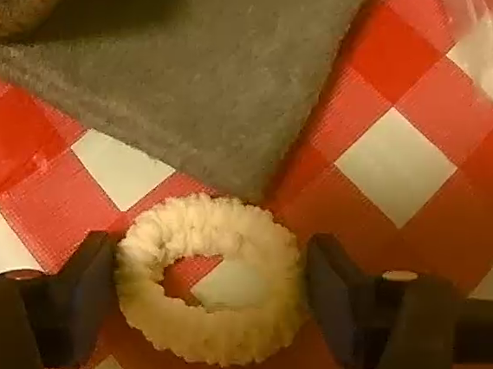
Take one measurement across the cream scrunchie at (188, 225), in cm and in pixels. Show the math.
True size ≈ 4.3 cm
Opposite edges: (203, 194), (214, 363)
Size in the image = √((214 - 203)² + (363 - 194)²) = 169 px
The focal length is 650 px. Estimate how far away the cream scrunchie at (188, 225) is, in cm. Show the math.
Depth = focal length × true size / size in the image = 650 × 4.3 / 169 = 16.5 cm
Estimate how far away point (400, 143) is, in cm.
18.5
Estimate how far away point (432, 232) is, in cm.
17.3
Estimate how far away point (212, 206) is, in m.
0.162
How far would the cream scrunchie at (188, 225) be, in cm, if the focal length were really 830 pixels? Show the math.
Depth = focal length × true size / size in the image = 830 × 4.3 / 169 = 21.1 cm
